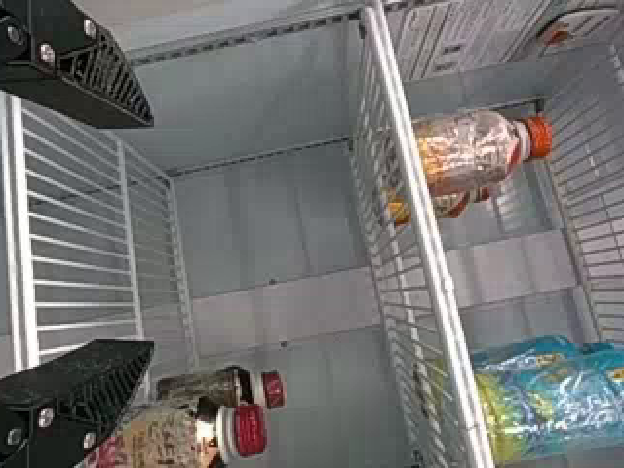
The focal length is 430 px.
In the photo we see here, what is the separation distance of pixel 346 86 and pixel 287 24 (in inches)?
5.63

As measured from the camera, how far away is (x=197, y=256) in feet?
2.124

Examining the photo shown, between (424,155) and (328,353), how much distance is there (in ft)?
1.189

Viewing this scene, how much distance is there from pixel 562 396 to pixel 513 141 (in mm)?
197

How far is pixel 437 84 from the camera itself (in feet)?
1.698

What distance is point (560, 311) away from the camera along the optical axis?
0.613 metres

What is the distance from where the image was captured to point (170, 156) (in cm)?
57.0

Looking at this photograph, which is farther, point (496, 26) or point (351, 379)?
point (351, 379)

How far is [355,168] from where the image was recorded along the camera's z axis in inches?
24.98

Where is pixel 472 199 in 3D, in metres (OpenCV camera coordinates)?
(0.186, -0.040, 0.495)

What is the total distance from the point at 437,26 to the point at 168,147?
1.134 feet

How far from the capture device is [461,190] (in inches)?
14.36

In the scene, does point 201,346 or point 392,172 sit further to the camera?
point 201,346

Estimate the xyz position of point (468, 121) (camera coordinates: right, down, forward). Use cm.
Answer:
(12.8, -9.2, 34.7)

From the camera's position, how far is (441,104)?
57.7cm

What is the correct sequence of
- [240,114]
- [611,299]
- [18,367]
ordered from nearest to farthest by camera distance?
[18,367]
[240,114]
[611,299]

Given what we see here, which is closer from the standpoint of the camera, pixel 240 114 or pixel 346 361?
pixel 240 114

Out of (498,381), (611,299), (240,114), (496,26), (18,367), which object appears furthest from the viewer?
(611,299)

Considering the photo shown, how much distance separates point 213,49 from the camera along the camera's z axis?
0.364 m

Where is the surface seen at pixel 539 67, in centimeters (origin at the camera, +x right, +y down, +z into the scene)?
(27.7, -20.4, 51.9)

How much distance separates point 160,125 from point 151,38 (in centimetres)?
15.5

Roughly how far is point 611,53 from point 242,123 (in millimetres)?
423

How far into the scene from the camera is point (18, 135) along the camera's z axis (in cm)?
30.3
